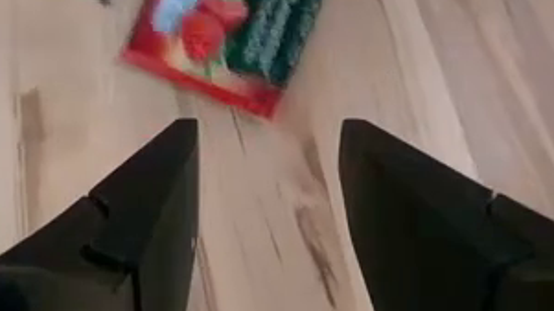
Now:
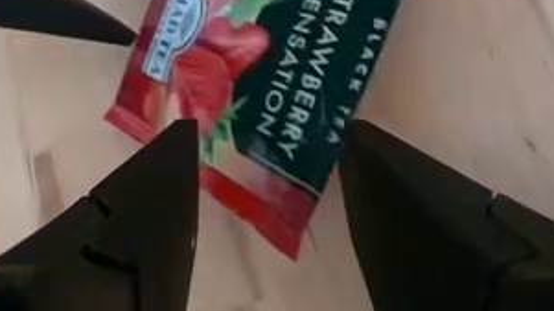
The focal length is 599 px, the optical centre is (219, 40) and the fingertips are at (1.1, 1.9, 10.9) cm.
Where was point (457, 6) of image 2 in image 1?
[350, 13]
